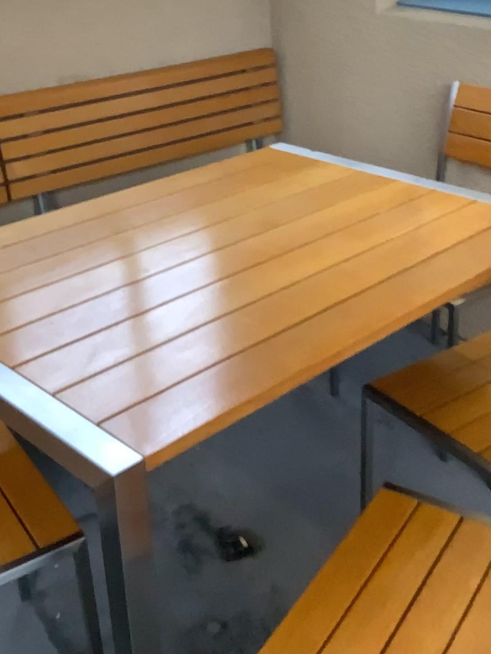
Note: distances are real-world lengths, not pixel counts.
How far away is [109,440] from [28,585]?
0.93m

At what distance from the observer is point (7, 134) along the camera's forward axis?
2.68 meters

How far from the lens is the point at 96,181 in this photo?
9.59ft

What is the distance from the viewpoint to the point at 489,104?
2472 millimetres

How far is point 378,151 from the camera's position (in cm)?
297

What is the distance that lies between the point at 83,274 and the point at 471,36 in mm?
1447

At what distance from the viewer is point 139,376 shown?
4.56ft

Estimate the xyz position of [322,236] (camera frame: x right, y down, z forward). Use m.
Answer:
(0.16, -0.18, 1.84)

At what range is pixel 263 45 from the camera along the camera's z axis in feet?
10.6

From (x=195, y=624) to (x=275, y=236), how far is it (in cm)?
81

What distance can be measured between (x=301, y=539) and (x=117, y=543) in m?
0.69

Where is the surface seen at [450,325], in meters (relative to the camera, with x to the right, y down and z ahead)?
(0.53, 0.00, 2.34)

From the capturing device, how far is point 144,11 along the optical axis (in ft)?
9.52

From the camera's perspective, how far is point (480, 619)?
1313 millimetres

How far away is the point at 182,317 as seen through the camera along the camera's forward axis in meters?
1.56

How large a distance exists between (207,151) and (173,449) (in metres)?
2.09

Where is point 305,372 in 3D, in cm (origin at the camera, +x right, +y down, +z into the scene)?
(9, 7, 142)
